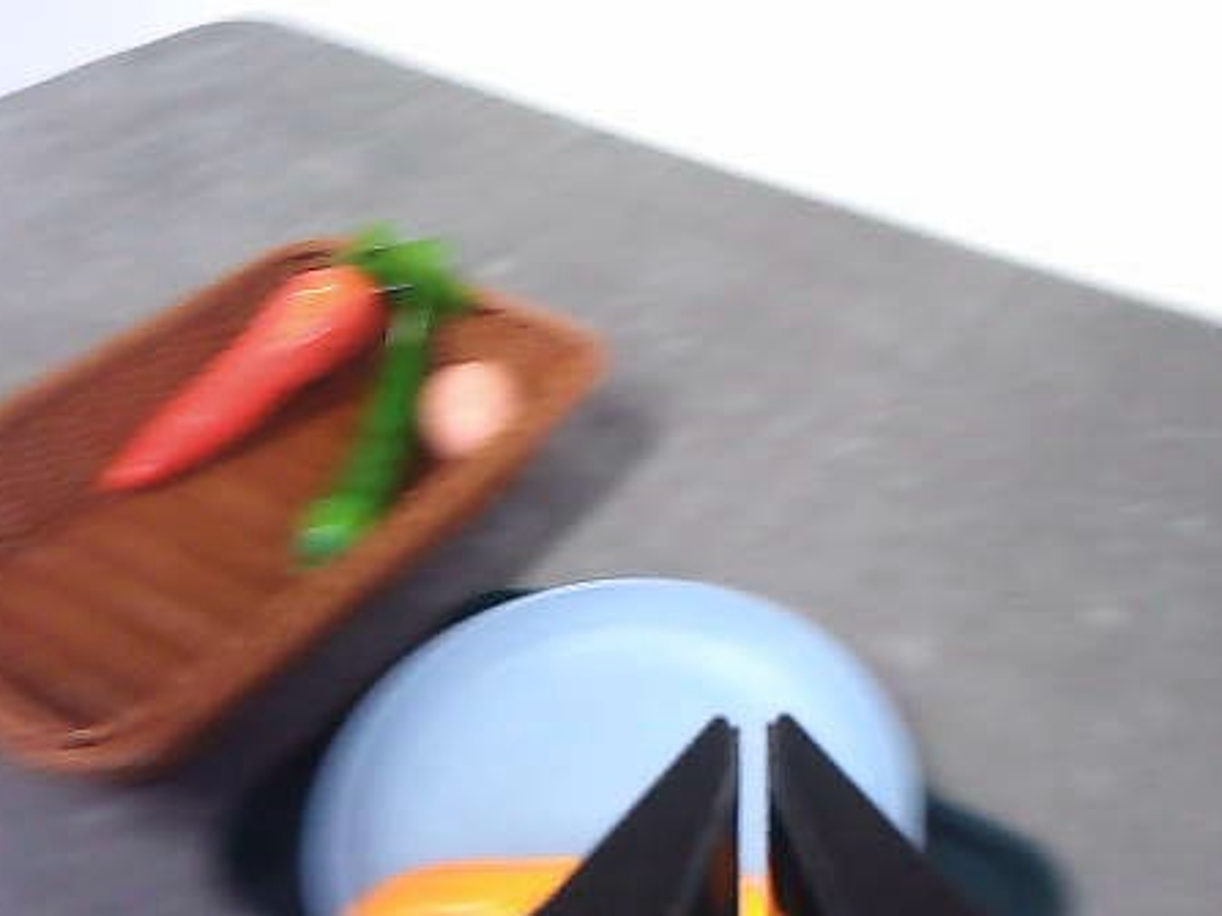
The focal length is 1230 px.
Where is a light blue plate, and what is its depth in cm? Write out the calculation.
Position in the image: (526, 725)
Edge pixels: (302, 863), (863, 670)
Size in pixels = √((863 - 302)² + (863 - 670)²) = 593 px
True size ≈ 21.0 cm
Distance from the camera = focal length × true size / size in pixels = 1230 × 21.0 / 593 = 43.6 cm
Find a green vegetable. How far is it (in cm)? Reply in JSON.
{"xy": [375, 471], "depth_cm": 52.0}
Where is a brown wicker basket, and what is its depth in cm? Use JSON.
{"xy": [88, 624], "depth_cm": 48.3}
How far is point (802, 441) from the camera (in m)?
0.627
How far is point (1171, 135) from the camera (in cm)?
68.8
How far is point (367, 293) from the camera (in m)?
0.587
